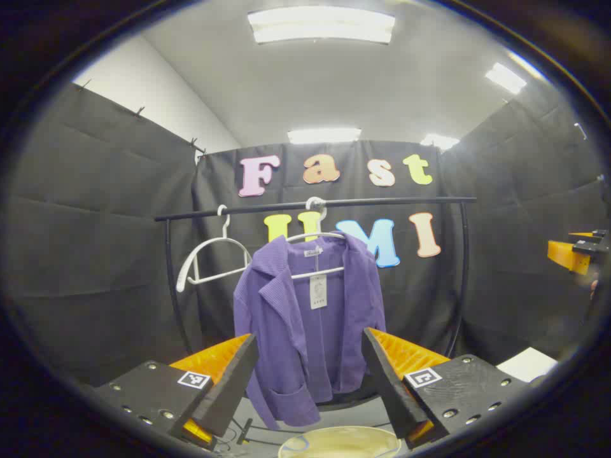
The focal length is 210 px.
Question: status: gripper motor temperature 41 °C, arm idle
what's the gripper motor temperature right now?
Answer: the gripper motor is at 41 °C.

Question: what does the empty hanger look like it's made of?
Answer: white plastic, it seems

Question: The spot located at (325, 203) from point (213, 243), distance? Answer in m. Round it.
Answer: roughly 0.9 m

Question: Tell me the distance between the camera and point (450, 279). Answer in m. Round it.
Answer: roughly 1.0 m

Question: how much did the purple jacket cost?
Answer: i can't tell what the jacket cost from this photo.

Question: For this image, is the camera closer to point (328, 85) or not, when compared with the spot located at (325, 203)? Return a boolean.
Answer: false

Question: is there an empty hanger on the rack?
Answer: yes, there's an empty white hanger on the left side of the rack.

